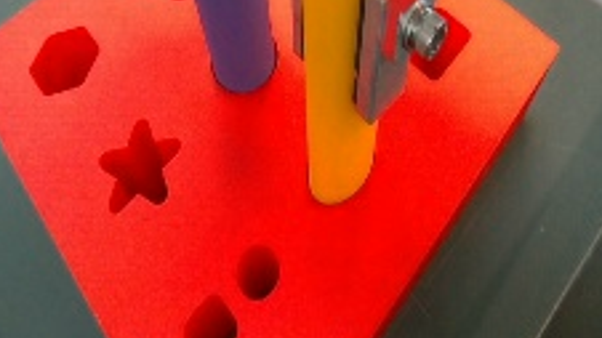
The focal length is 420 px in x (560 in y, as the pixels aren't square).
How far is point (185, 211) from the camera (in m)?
0.185
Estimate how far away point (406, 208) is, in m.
0.185
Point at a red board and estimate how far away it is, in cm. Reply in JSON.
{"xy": [238, 307], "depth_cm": 16.9}
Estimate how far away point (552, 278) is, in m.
0.221
